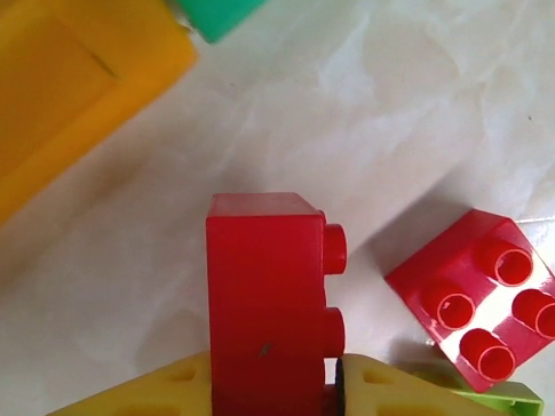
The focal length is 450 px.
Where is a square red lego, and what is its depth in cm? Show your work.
Location: (484, 297)
Edges: (438, 235), (532, 356)
Size in pixels = √((532 - 438)² + (356 - 235)²) = 153 px
True size ≈ 3.6 cm
Distance from the camera = focal length · true size / size in pixels = 450 · 3.6 / 153 = 10.6 cm
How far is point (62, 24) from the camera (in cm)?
7.5
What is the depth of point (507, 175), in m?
0.121
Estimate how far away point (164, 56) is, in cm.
8.5
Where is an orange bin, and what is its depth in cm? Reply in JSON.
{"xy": [9, 86], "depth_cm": 7.8}
